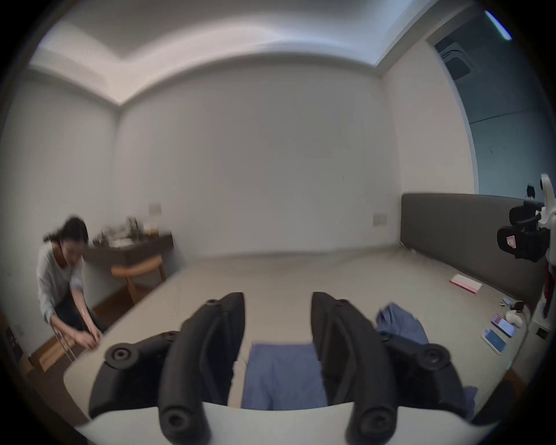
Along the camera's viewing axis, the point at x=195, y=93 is 118.9 centimeters out.
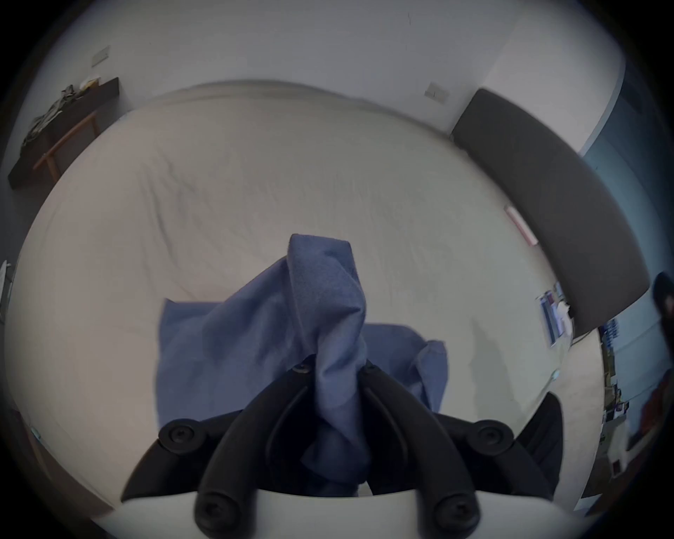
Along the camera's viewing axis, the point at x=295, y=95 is 58.8 centimeters out.
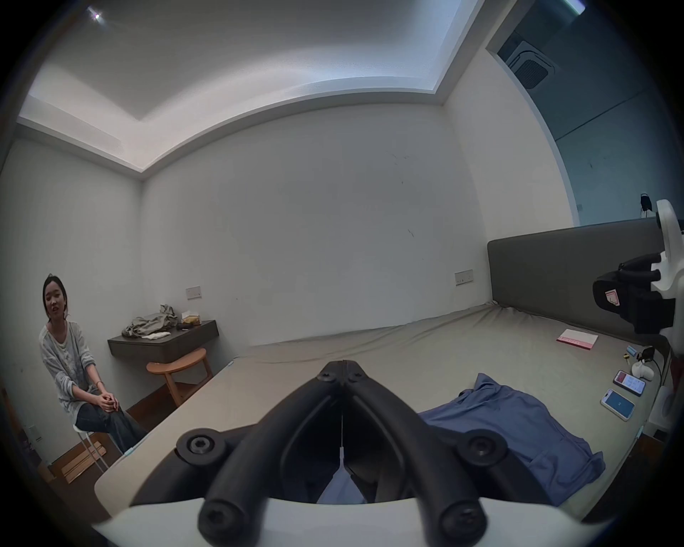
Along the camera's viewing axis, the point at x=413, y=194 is 138.2 centimeters out.
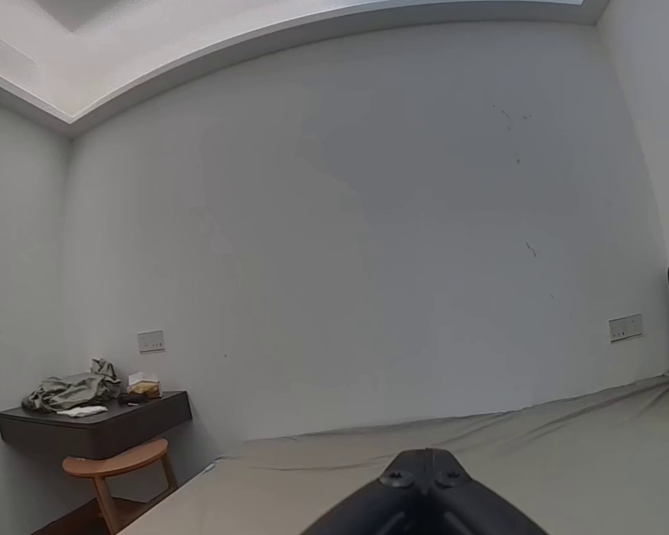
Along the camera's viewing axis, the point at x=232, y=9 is 168.7 centimeters out.
